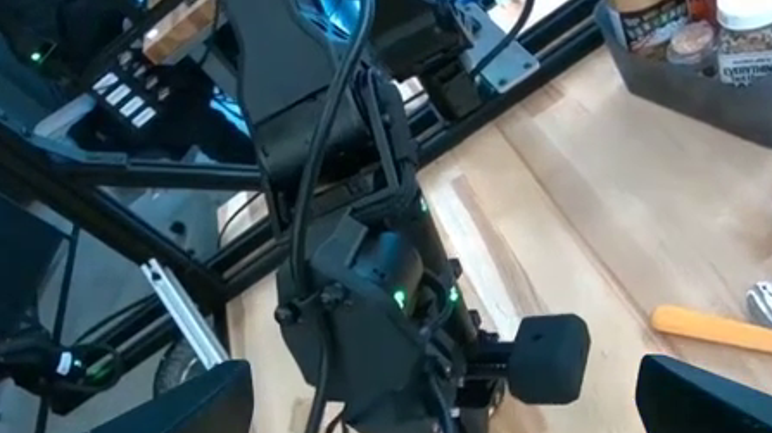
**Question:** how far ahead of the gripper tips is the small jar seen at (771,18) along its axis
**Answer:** Around 30.1 cm

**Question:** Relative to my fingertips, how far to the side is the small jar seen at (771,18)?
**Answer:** Right by 22.3 cm

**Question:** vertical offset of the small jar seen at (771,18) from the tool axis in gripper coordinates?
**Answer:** Up by 9.6 cm

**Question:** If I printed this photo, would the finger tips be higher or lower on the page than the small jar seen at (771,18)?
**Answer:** Lower

